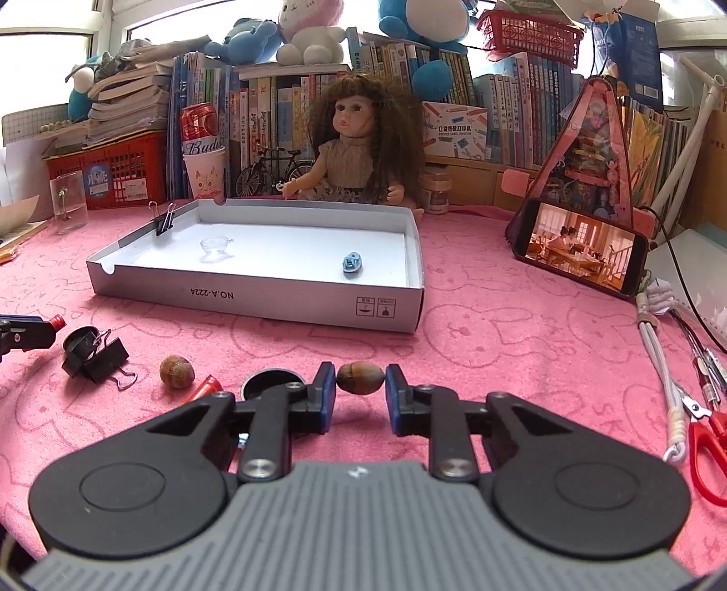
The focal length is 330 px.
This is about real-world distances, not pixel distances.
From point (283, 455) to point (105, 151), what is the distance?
29.91 inches

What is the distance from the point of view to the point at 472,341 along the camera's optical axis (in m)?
0.232

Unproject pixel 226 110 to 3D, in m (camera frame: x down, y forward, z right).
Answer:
(-0.339, 0.541, -0.251)

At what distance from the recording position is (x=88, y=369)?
0.510 ft

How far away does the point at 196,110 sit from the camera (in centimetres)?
45.8

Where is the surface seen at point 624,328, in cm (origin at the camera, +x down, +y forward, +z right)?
(3.7, 24.7, 25.2)

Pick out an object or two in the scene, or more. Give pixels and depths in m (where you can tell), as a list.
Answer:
- blue toy (352, 264): 0.310 m
- black cap (268, 382)
- small glass cup (216, 248)
- pink tabletop (500, 364): 0.209 m
- white box (254, 298): 0.234 m
- black clip (97, 357): 0.162 m

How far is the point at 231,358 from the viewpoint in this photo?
0.664 feet

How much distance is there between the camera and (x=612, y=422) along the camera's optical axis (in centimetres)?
15.5

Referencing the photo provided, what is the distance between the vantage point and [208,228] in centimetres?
42.3

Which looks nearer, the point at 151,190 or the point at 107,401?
the point at 107,401

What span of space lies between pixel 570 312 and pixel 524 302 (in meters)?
0.048

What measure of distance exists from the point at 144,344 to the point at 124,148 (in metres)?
0.554

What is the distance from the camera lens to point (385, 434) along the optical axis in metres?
0.160

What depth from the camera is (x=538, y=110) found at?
51.0cm

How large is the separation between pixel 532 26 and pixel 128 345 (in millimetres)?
775

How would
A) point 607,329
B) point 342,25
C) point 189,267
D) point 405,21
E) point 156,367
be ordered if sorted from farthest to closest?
point 342,25 > point 405,21 > point 189,267 > point 607,329 > point 156,367

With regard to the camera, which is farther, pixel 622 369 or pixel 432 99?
pixel 432 99
